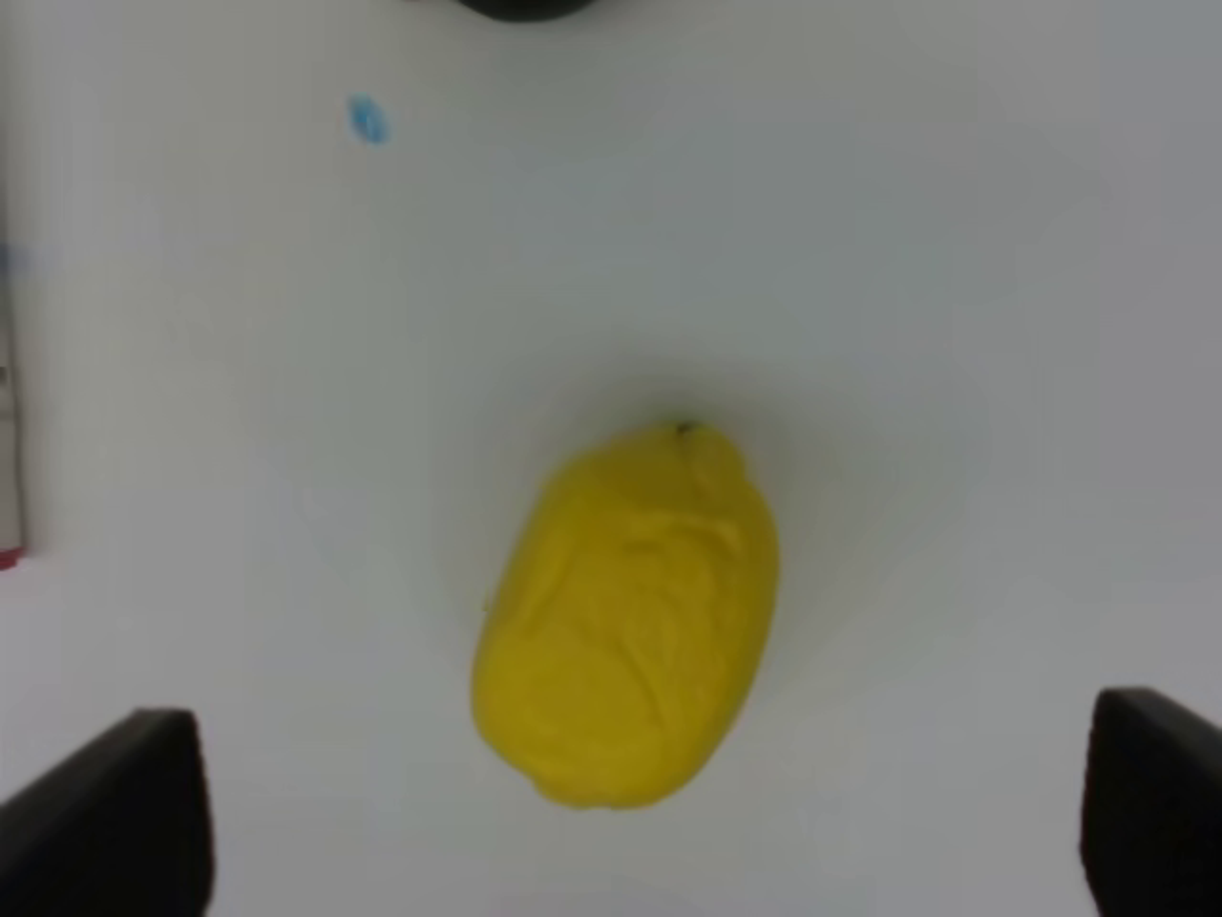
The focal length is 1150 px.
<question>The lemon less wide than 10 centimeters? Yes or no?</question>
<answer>yes</answer>
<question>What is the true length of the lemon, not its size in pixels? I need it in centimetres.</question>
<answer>8.9 centimeters</answer>
